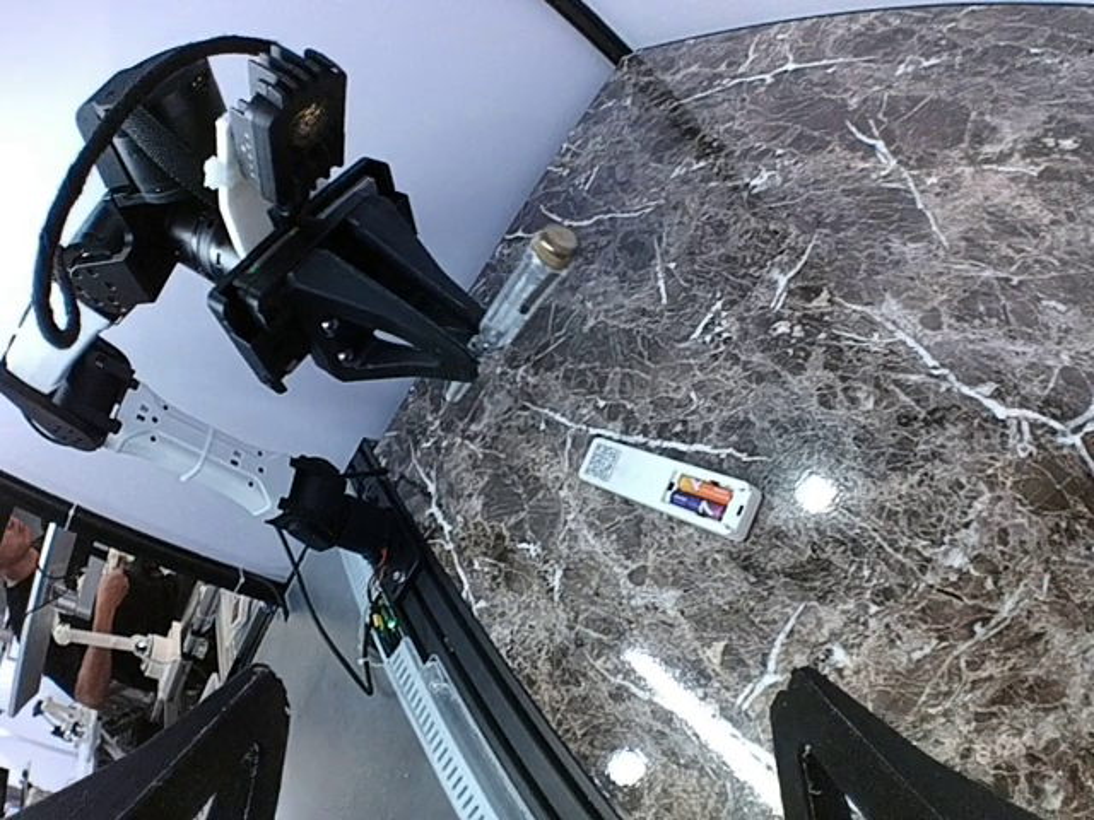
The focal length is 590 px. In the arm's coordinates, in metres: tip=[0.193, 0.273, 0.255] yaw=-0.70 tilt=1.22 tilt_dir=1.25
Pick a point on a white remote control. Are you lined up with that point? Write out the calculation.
White remote control: pixel (715, 503)
Going straight down, the gripper lands at: (880, 709)
Error right in the image ≈ -0.072 m
Error up in the image ≈ 0.142 m
Image right, in the arm's axes = (cos(yaw), sin(yaw)) = (cos(-0.70), sin(-0.70)) = (0.765, -0.644)
Image up, in the arm's axes = (-sin(yaw), cos(yaw)) = (0.644, 0.765)
Move = error right × image right + error up × image up = -0.072 × (0.765, -0.644) + 0.142 × (0.644, 0.765) = (0.036, 0.155) m
New position = tip + move = (0.193, 0.273) + (0.036, 0.155) = (0.229, 0.428) m
Length of the move = √(0.036² + 0.155²) = 0.159 m
Lined up (within 0.02 m)? 0.159 ≥ 0.02, so no
